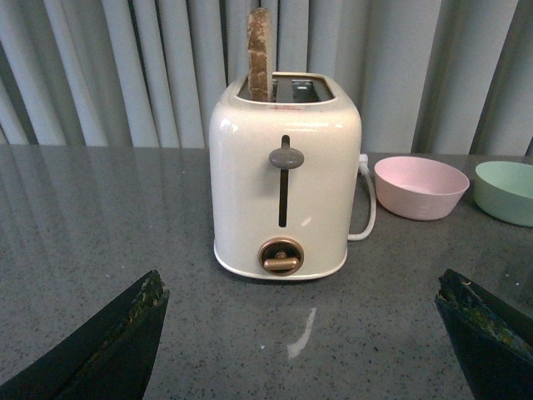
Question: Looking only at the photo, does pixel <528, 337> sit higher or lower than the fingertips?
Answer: lower

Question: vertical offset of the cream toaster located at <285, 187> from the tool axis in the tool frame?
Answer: down by 47mm

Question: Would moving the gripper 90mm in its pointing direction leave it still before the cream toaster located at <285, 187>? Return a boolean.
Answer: true

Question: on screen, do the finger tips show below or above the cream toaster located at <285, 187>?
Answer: below

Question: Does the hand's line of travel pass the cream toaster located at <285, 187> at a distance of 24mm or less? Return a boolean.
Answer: false

